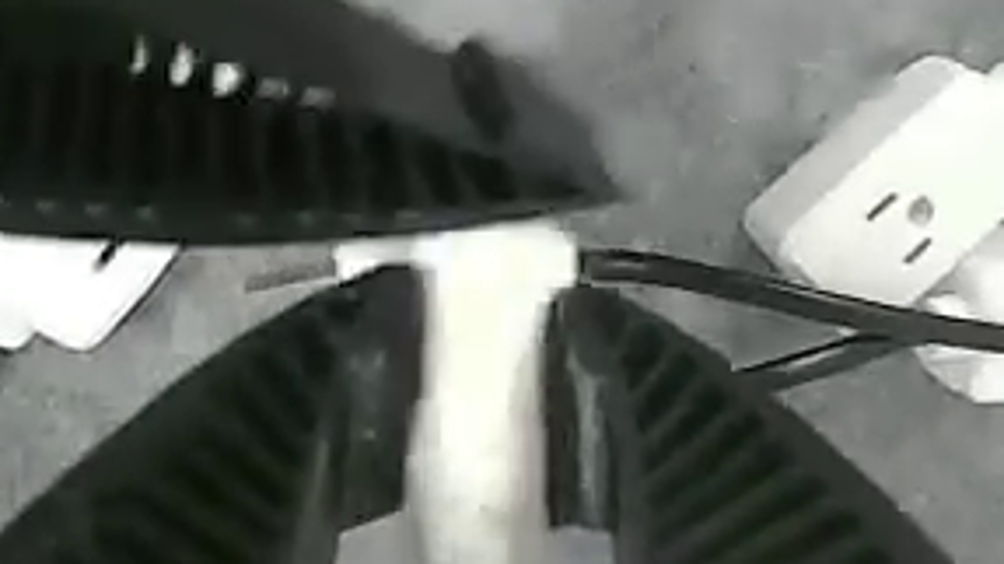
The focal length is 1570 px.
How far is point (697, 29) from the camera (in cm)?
28.7
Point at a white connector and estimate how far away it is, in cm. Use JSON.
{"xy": [68, 292], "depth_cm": 24.6}
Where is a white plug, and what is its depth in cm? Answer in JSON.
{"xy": [907, 183], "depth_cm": 28.7}
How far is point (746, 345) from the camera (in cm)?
30.4
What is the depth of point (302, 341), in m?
0.122
